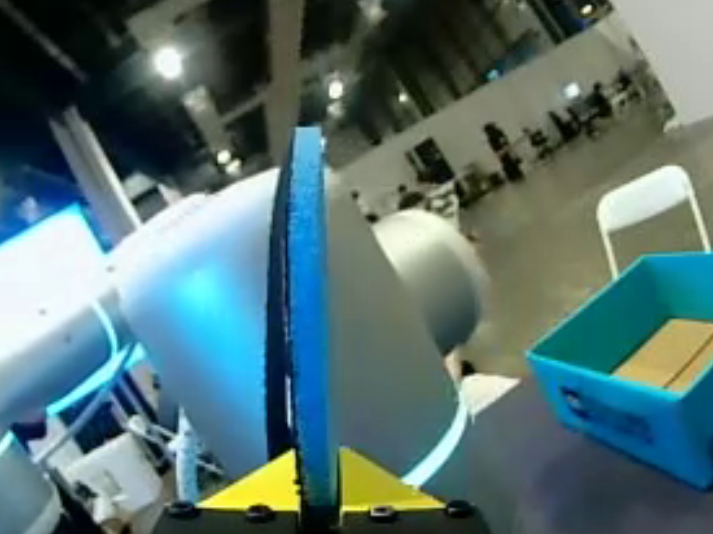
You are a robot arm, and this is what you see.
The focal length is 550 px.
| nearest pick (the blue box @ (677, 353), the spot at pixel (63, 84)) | the blue box @ (677, 353) |
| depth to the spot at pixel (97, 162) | 6.5 m |
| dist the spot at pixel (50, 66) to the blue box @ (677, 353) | 7.1 m |
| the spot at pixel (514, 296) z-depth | 4.3 m |
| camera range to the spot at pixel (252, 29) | 7.3 m |
